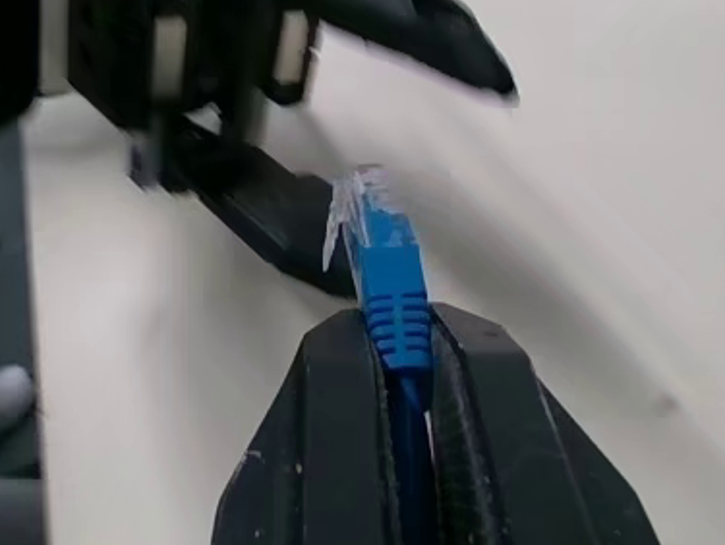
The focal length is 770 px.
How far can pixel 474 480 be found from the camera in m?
0.066

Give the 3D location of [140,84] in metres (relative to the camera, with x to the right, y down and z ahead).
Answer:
(-0.052, -0.044, 0.175)

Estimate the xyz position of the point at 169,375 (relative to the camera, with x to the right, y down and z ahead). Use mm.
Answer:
(-56, 30, 219)

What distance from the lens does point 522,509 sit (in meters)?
0.061

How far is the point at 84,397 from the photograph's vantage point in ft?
0.717

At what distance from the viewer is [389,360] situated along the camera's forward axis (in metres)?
0.084

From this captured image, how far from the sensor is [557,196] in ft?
0.776

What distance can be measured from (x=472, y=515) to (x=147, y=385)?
0.550 ft

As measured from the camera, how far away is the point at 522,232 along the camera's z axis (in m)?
0.231

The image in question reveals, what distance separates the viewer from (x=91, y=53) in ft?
0.577

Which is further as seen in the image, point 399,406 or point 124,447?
point 124,447

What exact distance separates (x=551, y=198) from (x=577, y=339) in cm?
5.0

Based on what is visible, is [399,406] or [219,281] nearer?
[399,406]

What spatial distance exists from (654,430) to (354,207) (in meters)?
0.117

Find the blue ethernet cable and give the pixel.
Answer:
(395, 306)

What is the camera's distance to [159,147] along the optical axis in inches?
7.61

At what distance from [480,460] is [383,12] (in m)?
0.113

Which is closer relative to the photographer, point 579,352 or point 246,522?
point 246,522
